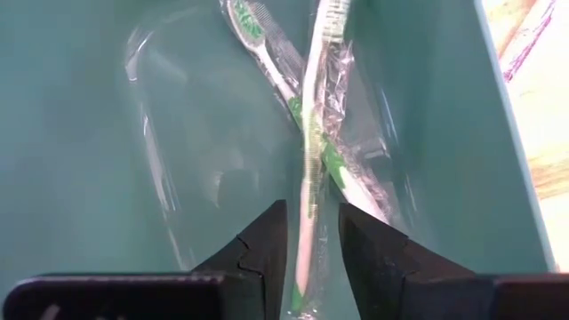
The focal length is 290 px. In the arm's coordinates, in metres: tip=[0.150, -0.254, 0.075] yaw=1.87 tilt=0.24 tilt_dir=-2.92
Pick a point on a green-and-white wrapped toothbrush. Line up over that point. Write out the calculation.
Green-and-white wrapped toothbrush: at (308, 179)
Going straight down, the gripper lands at: (302, 183)
Offset right in the image ≈ 0.003 m
Offset up in the image ≈ 0.003 m
Image right, in the arm's axes = (cos(yaw), sin(yaw)) = (cos(1.87), sin(1.87)) = (-0.295, 0.956)
Image up, in the arm's axes = (-sin(yaw), cos(yaw)) = (-0.956, -0.295)
Move = offset right × image right + offset up × image up = 0.003 × (-0.295, 0.956) + 0.003 × (-0.956, -0.295) = (-0.004, 0.002) m
New position = tip + move = (0.150, -0.254) + (-0.004, 0.002) = (0.146, -0.252) m
Length of the move = √((-0.004)² + 0.002²) = 0.004 m
Lined up before the move (within 0.02 m)? 0.004 < 0.02, so yes
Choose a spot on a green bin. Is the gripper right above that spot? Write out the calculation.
Green bin: at (428, 133)
Going straight down, the gripper lands at: (302, 183)
Offset right in the image ≈ 0.061 m
Offset up in the image ≈ 0.029 m
Image right, in the arm's axes = (cos(yaw), sin(yaw)) = (cos(1.87), sin(1.87)) = (-0.295, 0.956)
Image up, in the arm's axes = (-sin(yaw), cos(yaw)) = (-0.956, -0.295)
Move = offset right × image right + offset up × image up = 0.061 × (-0.295, 0.956) + 0.029 × (-0.956, -0.295) = (-0.046, 0.050) m
New position = tip + move = (0.150, -0.254) + (-0.046, 0.050) = (0.104, -0.204) m
Length of the move = √((-0.046)² + 0.050²) = 0.068 m
Lined up (within 0.02 m)? 0.068 ≥ 0.02, so no
